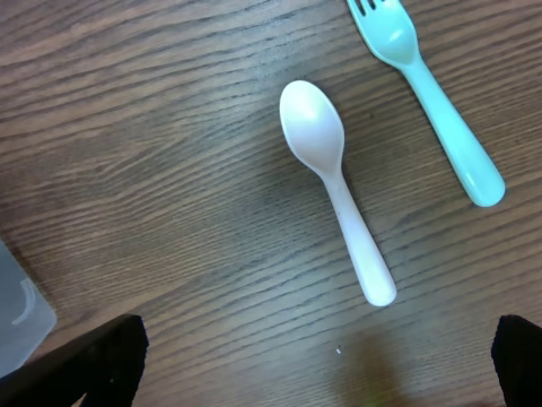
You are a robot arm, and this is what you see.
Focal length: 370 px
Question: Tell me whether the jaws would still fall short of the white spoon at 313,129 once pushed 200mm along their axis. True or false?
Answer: false

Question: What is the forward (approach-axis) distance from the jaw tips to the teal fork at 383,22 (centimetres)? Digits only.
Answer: 14.0

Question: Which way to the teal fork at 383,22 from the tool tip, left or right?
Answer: right

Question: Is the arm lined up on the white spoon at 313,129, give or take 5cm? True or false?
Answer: true

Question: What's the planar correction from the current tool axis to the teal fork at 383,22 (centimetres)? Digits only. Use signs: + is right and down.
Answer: 3.5, -7.7

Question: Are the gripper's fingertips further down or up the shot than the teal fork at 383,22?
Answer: down

